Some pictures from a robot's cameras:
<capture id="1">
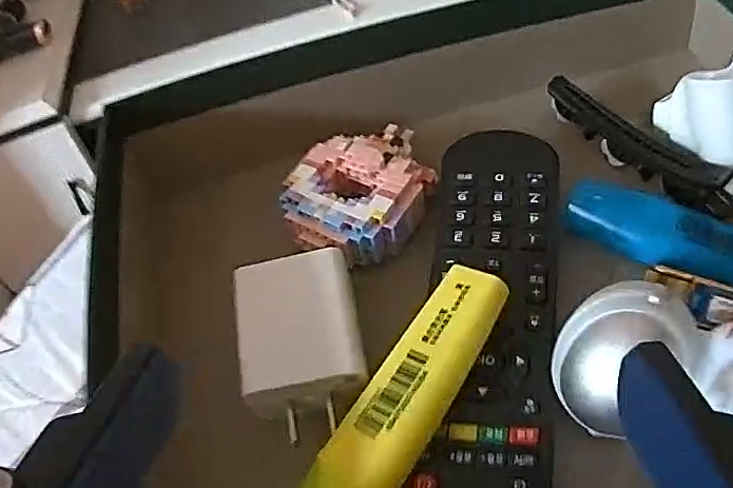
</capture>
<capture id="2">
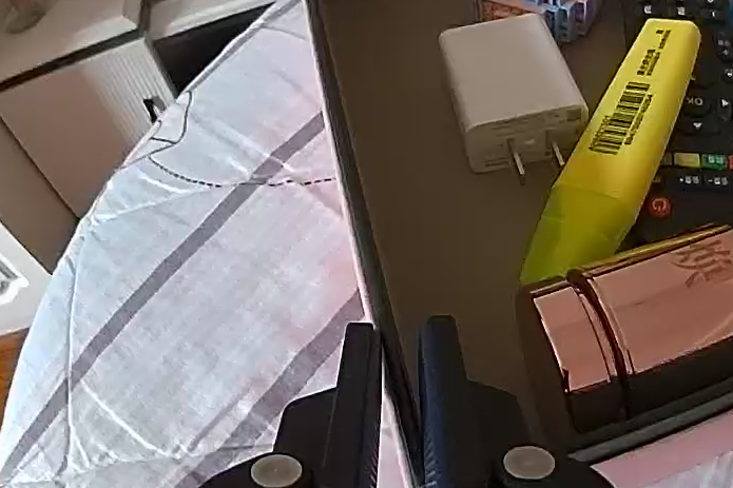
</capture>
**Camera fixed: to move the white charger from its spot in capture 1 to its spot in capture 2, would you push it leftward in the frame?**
No.

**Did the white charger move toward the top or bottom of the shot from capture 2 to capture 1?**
Bottom.

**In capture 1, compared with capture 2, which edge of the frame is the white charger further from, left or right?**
Right.

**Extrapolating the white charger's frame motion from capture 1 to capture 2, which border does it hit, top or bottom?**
Top.

